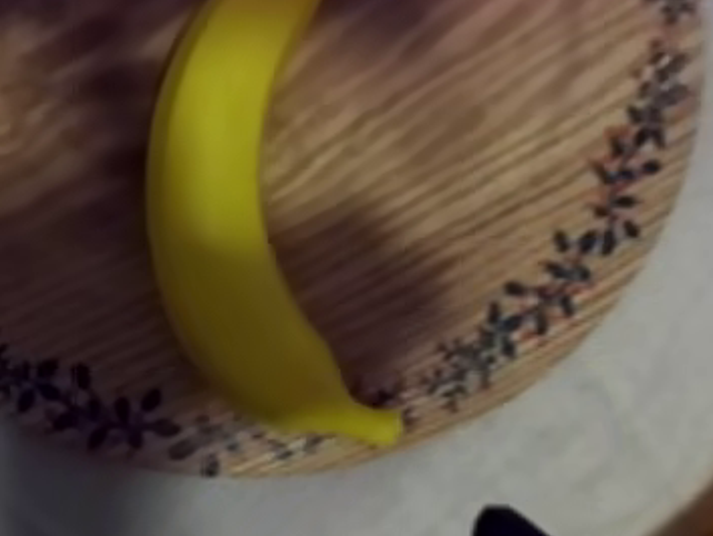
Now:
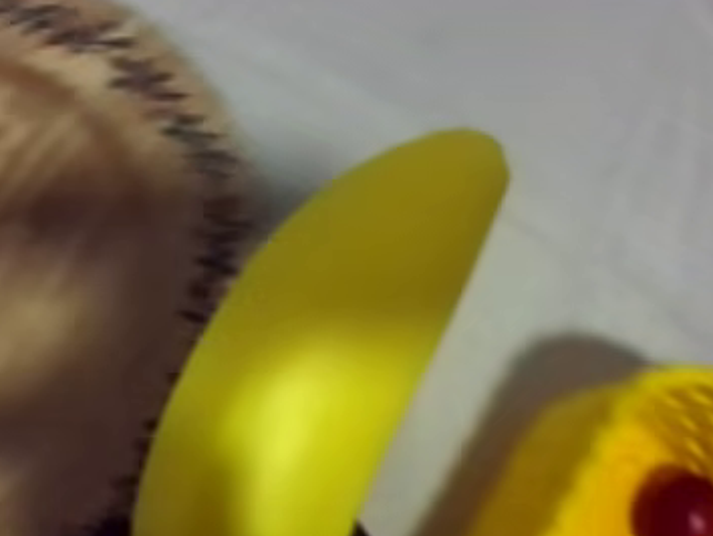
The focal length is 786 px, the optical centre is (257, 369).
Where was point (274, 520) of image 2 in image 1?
moved
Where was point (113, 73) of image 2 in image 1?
out of view
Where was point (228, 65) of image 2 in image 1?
out of view
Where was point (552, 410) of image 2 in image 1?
out of view
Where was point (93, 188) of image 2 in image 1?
out of view
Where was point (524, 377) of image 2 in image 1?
out of view
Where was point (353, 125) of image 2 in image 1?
out of view
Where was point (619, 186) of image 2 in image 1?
out of view
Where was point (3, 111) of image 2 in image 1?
out of view
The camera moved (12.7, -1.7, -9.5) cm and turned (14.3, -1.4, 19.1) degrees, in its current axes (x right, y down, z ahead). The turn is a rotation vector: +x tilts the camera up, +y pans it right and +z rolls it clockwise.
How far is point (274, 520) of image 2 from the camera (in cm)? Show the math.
In image 1: it moved, so can't triangulate
Depth ~ 9.8 cm
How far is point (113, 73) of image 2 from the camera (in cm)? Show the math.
In image 1: out of view, so can't triangulate
Depth ~ 32.9 cm
